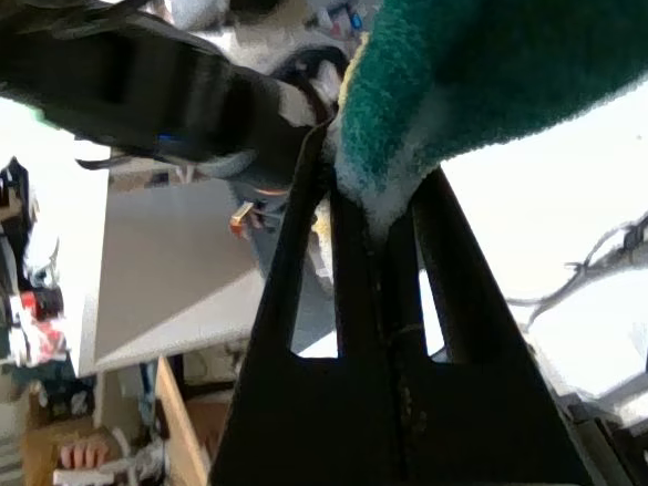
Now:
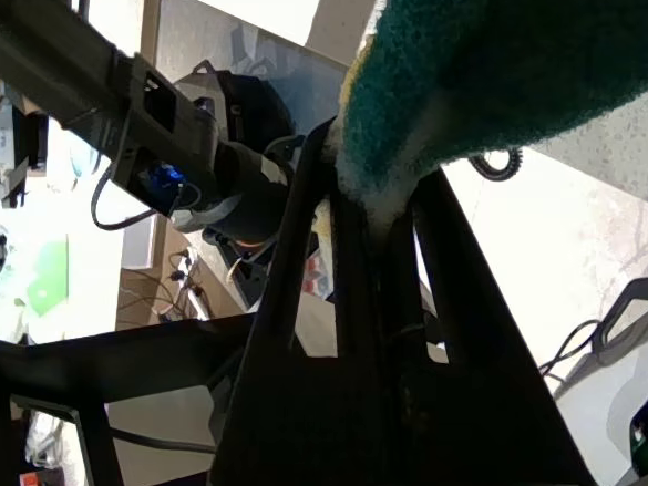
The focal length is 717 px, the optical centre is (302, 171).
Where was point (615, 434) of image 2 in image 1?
[636, 336]
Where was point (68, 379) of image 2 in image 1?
out of view
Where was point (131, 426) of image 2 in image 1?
out of view
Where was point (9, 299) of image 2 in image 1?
out of view
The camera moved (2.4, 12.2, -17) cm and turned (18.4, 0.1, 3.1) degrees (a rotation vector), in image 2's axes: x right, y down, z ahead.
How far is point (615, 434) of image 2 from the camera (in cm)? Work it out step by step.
In image 1: (636, 336)
Lens distortion: small
Corrected for the turn = (636, 336) rotated by (-18.4, -0.1, -3.1) degrees = (696, 585)
Parallax in y = 585 − 434 = 151 px
Pixels from centre = 585 − 171 = 414 px
Depth = (focal length × move down − pixels from centre × move ahead) / parallax = (717 × 12.2 − 414 × (-17)) / 151 = (8747.4 − (-7038)) / 151 = 15785.4 / 151 = 104.5 cm
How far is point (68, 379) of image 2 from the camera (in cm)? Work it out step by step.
In image 1: out of view, so can't triangulate
Estimated depth ≈ 30.6 cm
